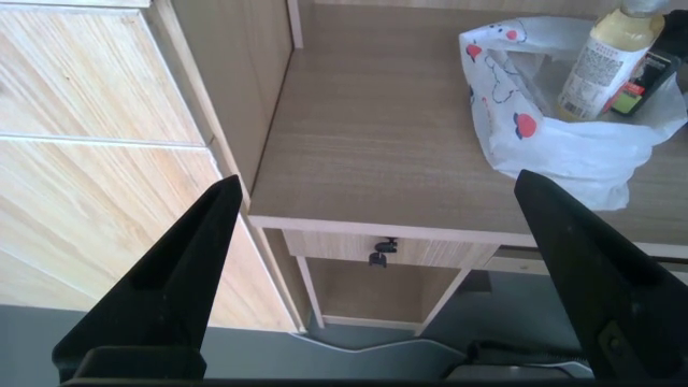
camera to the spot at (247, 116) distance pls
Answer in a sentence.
That's 39.1 cm.

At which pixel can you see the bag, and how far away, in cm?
(559, 135), 36.0 cm

